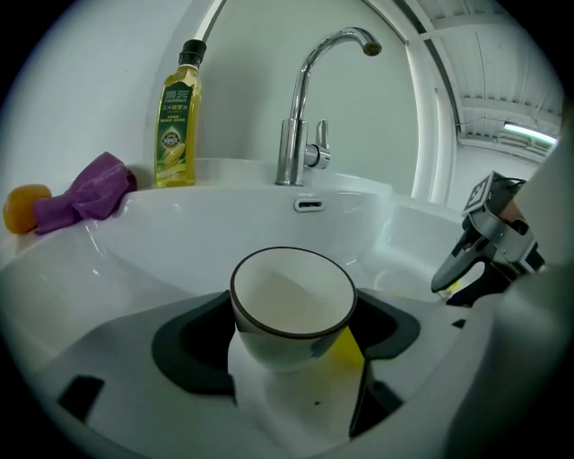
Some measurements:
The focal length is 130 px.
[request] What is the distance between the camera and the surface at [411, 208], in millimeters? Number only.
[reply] 276
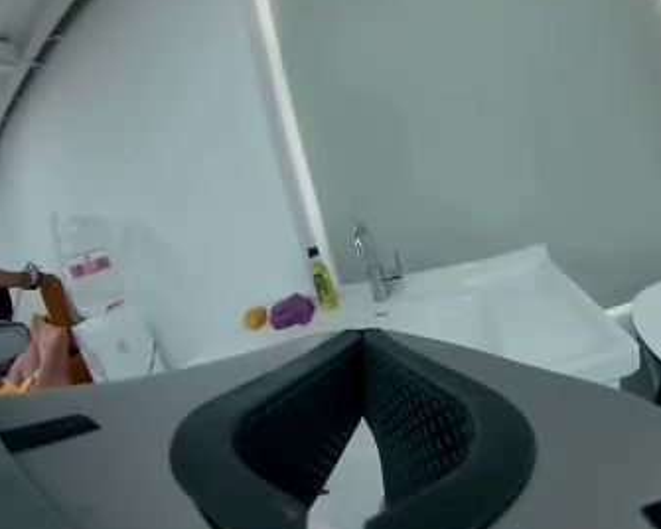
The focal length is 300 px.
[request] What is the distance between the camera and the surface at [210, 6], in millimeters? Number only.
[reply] 878
